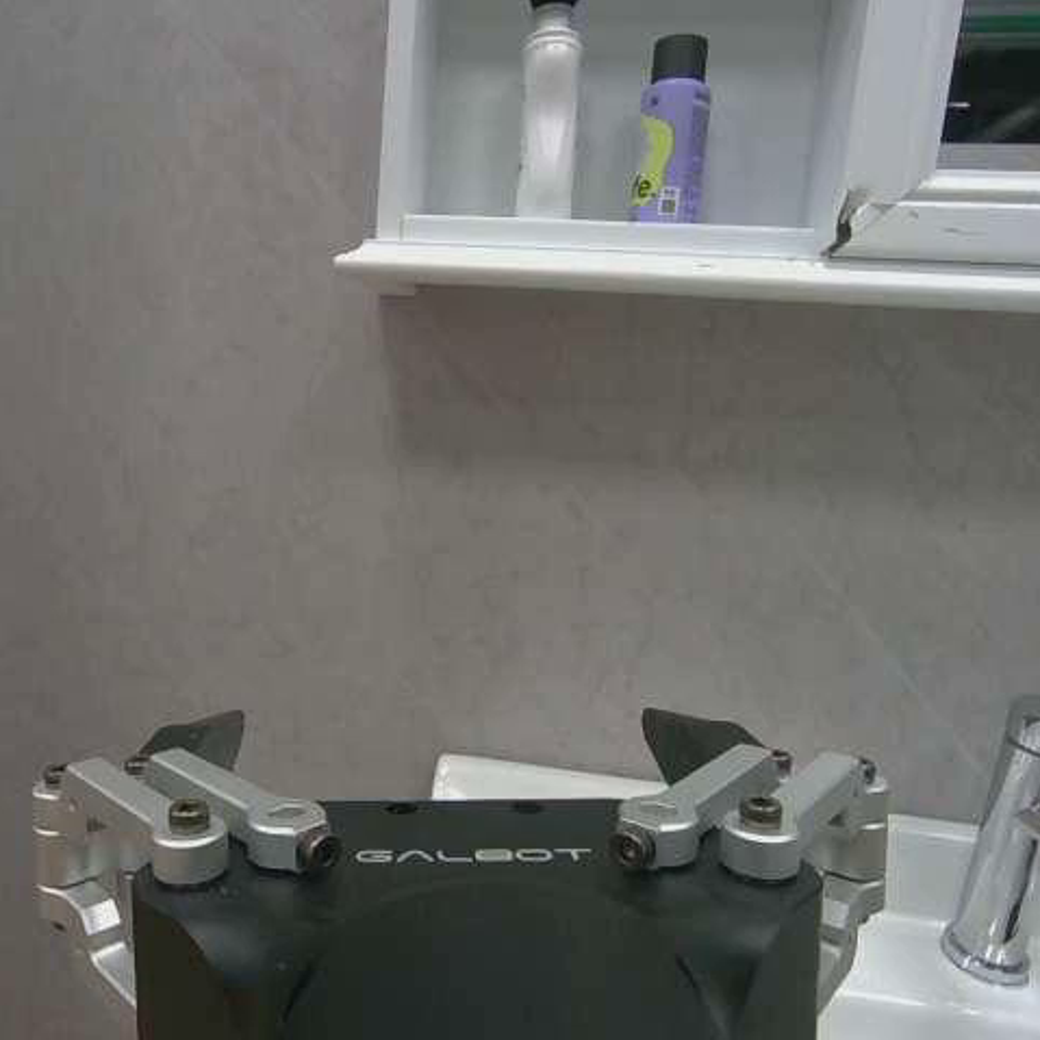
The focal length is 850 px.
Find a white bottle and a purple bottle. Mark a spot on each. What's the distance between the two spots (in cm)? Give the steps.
White bottle: at (554, 42), depth ≈ 53.8 cm
Purple bottle: at (665, 194), depth ≈ 54.2 cm
Gap in the image plane ≈ 12.0 cm
Depth gap = 54.2 − 53.8 = 0.4 cm
Total distance = √(gap in the image plane² + depth gap²) = √(12.0² + 0.4²) = 12.0 cm
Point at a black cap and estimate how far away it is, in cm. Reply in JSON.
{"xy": [680, 53], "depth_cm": 53.2}
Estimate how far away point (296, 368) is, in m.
0.671
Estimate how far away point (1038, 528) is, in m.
0.588
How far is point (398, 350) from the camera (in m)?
0.654
